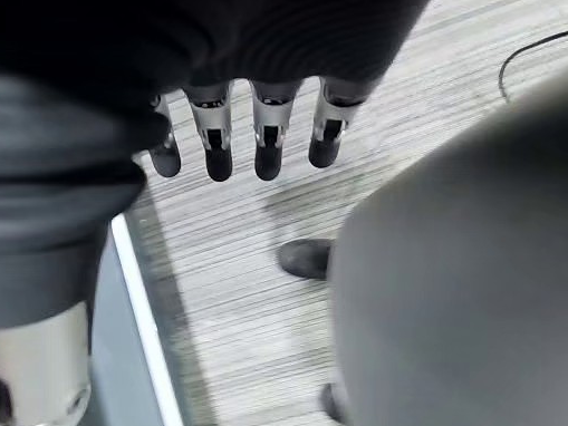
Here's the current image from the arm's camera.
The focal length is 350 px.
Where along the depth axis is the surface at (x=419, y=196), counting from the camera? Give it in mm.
174 mm

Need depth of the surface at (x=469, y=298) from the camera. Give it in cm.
13.8 cm

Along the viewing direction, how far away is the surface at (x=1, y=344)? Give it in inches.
2.3 in

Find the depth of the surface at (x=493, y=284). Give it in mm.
131 mm

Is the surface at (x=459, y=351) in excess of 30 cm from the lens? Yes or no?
no

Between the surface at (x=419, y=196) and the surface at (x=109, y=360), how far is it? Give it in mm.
463 mm

